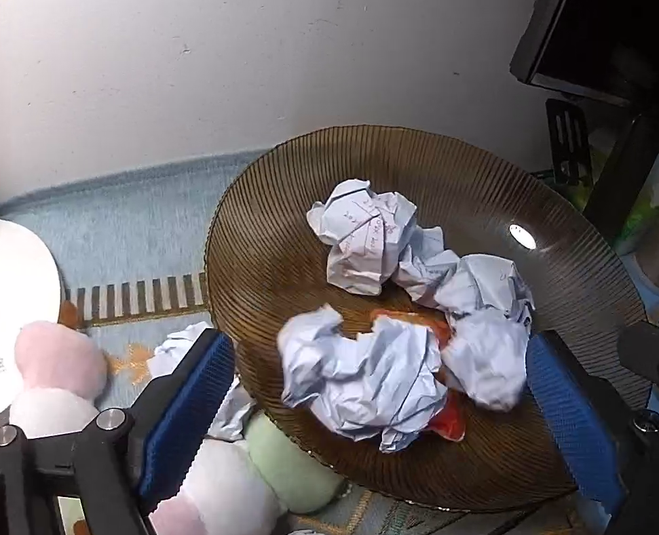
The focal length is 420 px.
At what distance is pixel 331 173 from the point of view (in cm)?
28.5

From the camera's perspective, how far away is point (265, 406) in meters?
0.147

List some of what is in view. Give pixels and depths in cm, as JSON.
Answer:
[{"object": "patterned blue mat", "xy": [123, 236], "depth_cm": 27.1}, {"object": "crumpled paper ball", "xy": [364, 382], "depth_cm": 15.9}]

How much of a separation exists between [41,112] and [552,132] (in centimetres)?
42.6

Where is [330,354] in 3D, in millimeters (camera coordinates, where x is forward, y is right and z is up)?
(162, 0, -34)

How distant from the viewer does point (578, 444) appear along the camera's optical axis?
0.074m

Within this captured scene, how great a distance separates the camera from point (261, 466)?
0.172m

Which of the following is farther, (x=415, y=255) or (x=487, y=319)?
(x=415, y=255)

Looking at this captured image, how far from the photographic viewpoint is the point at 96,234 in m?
0.265

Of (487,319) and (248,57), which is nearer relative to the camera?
(487,319)

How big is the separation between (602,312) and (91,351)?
313mm

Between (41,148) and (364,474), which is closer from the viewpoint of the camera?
(364,474)

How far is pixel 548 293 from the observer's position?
0.913 feet

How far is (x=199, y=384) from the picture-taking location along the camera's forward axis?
0.096 metres

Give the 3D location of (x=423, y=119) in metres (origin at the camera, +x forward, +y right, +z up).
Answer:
(0.339, 0.081, 0.129)

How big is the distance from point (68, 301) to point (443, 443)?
221 millimetres

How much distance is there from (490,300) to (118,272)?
0.242m

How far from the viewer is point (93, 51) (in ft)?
0.667
